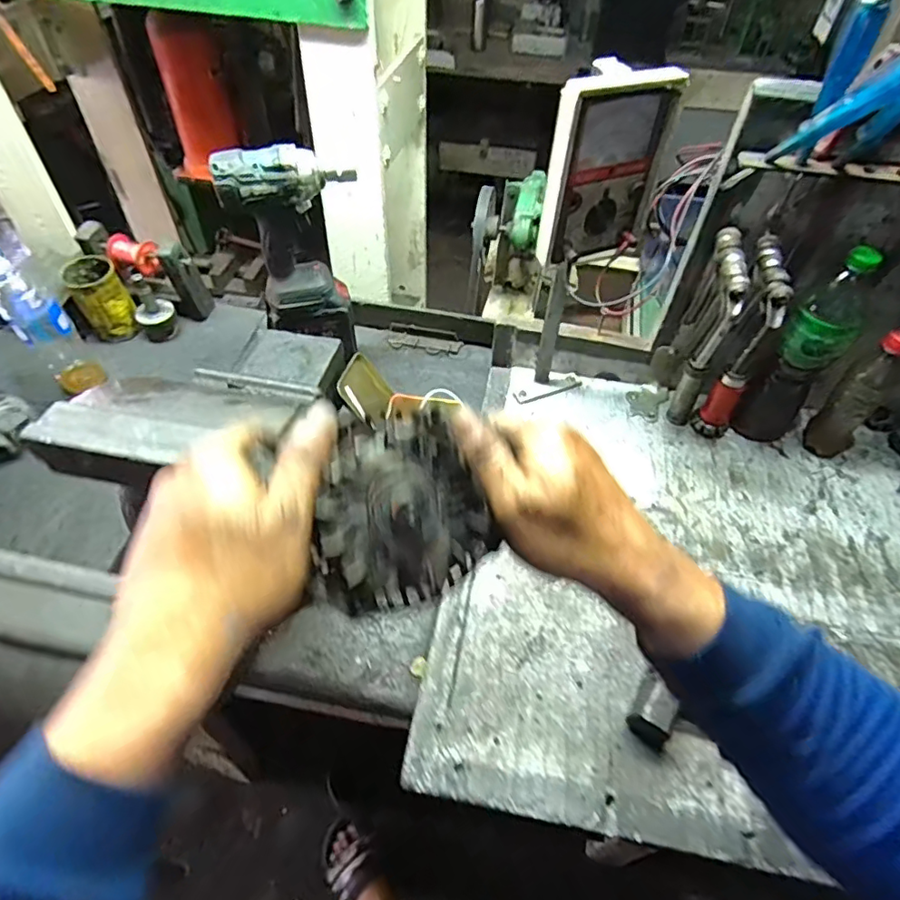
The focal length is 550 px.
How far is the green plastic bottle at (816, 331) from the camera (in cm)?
68.1
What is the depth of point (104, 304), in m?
0.847
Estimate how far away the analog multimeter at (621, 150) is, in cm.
56.3
